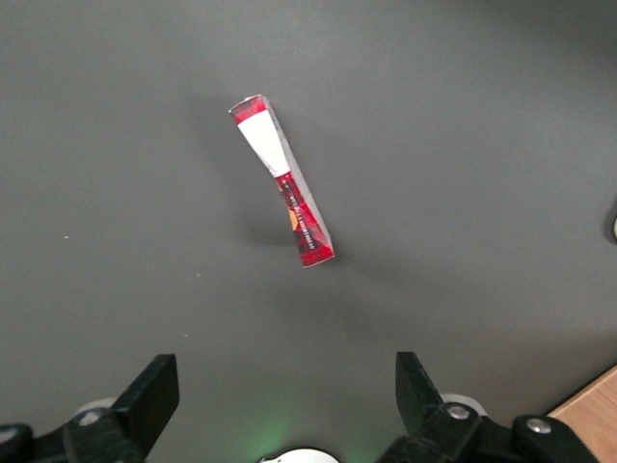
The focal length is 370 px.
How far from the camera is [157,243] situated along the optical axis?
1.908 ft

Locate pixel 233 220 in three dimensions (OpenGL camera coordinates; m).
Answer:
(-0.118, 0.024, -0.567)

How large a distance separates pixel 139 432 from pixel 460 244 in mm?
531

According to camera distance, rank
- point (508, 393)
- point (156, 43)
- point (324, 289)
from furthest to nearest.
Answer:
1. point (508, 393)
2. point (324, 289)
3. point (156, 43)

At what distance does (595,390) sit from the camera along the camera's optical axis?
609 mm

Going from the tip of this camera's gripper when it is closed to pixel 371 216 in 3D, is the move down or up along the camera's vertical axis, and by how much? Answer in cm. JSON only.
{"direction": "up", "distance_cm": 8.2}

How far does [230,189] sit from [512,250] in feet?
1.427

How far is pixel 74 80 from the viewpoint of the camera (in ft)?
1.695

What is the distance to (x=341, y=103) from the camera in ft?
1.686

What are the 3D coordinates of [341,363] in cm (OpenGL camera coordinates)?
(5.1, -21.4, -63.3)

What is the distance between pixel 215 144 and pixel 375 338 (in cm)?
39.5

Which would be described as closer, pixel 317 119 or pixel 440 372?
pixel 317 119

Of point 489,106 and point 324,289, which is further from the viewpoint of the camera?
point 324,289

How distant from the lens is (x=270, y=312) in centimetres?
61.0

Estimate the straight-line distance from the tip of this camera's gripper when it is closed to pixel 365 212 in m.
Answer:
0.414

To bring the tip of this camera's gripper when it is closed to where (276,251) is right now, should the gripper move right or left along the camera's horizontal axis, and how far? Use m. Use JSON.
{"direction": "left", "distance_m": 0.042}

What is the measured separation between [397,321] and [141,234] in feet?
1.408

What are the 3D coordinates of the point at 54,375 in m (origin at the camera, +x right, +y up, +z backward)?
(-0.455, -0.246, -0.658)

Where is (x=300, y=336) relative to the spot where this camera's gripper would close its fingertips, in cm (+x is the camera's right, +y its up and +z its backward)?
(-0.6, -11.3, -45.7)

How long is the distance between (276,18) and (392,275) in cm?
39.9

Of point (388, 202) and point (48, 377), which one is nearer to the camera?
point (388, 202)

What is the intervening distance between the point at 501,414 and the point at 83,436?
72.9 centimetres

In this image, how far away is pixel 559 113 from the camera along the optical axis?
50.9 cm

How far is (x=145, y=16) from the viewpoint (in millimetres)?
491

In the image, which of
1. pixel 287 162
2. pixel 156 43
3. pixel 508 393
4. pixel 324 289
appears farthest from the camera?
pixel 508 393

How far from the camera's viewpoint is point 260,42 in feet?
1.625

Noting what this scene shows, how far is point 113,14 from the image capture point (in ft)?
1.614
